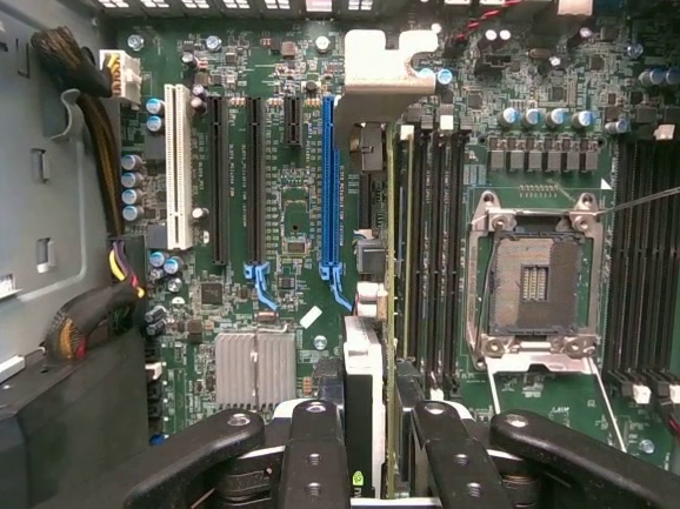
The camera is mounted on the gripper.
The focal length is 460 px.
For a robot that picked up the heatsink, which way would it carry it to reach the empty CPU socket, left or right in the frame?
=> right
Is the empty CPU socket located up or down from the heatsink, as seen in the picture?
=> up
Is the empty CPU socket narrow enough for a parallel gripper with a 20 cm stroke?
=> yes
